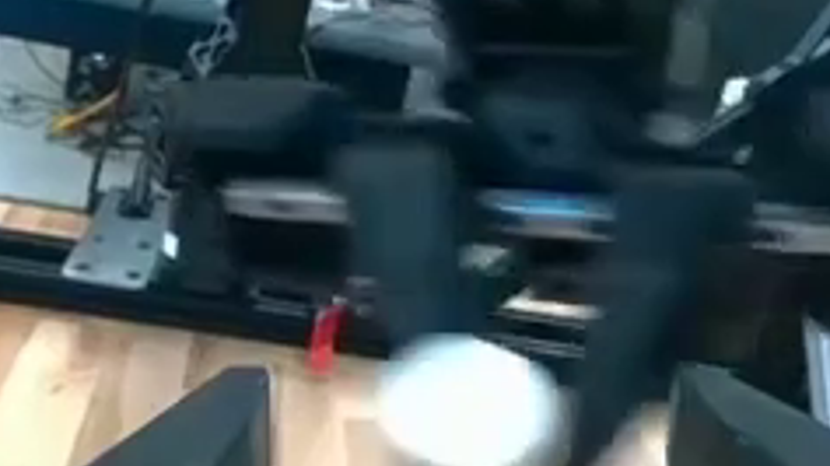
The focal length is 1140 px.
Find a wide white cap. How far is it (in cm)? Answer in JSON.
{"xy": [467, 397], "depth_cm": 20.5}
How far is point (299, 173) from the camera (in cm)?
27.5
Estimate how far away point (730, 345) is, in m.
0.256
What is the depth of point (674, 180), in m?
0.235
